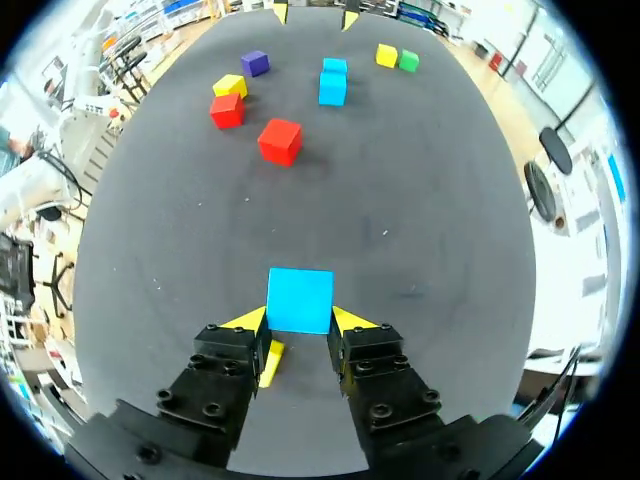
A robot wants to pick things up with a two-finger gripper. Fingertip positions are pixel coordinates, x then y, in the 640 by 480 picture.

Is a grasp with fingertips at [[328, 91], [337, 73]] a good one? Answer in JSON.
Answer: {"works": false, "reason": "too_narrow"}

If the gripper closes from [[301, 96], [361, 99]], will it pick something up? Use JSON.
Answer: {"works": true}

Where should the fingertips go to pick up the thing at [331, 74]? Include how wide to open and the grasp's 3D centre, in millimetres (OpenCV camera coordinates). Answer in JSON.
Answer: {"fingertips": [[312, 82], [353, 87]], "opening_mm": 53, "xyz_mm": [34, -190, 222]}

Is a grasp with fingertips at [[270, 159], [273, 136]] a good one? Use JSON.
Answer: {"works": false, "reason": "too_narrow"}

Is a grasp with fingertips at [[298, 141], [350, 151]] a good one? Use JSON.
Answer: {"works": false, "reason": "finger_hits_object"}

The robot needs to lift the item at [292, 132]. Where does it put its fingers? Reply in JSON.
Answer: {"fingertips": [[256, 145], [307, 153]]}

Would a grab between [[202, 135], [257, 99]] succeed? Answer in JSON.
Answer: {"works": true}

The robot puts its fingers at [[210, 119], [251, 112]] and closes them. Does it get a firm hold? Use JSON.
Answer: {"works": true}

